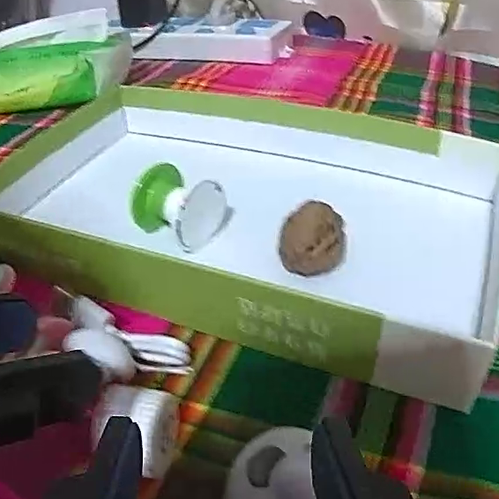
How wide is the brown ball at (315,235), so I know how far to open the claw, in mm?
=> 27 mm
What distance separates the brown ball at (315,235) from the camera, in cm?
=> 21.5 cm
